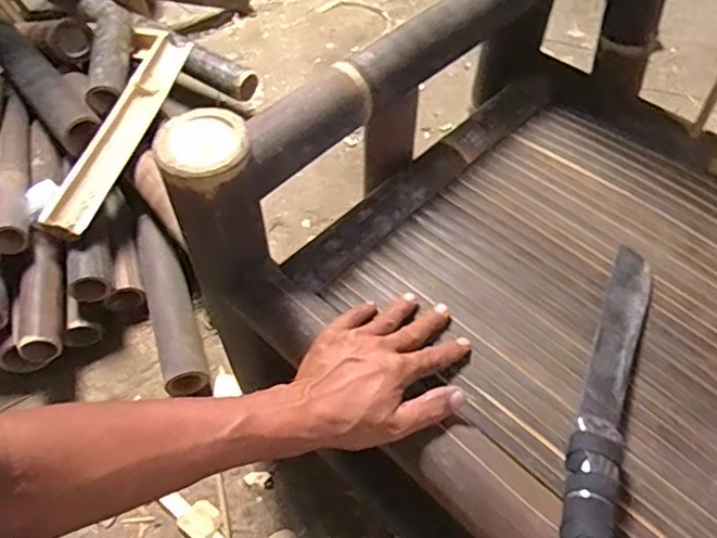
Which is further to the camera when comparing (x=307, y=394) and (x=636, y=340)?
(x=636, y=340)

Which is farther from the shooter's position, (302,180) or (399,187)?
(302,180)

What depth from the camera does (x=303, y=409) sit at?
48.8 centimetres

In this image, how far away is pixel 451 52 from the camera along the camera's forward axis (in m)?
0.661

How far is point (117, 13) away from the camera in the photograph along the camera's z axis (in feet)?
4.158

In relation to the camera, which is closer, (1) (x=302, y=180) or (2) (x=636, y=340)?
(2) (x=636, y=340)

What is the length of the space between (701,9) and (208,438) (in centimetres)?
151.5

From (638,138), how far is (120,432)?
0.642 metres

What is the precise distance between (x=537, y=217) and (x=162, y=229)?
60.4cm

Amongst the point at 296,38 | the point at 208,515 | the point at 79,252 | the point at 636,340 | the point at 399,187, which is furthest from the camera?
the point at 296,38

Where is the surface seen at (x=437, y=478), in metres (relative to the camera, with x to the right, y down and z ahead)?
(0.062, 0.167, 0.502)

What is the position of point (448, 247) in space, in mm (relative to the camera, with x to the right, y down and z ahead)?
(92, -22, 650)

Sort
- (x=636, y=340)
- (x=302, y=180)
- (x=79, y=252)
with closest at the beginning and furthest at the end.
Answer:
(x=636, y=340), (x=79, y=252), (x=302, y=180)

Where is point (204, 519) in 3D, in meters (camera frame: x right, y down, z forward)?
(-0.199, 0.322, 0.792)

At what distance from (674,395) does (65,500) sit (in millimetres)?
490

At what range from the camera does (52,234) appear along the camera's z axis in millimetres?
893

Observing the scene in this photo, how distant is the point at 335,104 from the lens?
577mm

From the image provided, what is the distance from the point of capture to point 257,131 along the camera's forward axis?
1.772 feet

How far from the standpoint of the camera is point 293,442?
48.3 centimetres

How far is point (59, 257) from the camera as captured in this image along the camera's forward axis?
89.4cm

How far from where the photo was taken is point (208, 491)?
820 mm

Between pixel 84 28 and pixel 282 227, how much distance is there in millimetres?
543

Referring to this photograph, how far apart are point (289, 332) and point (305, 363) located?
0.187 feet
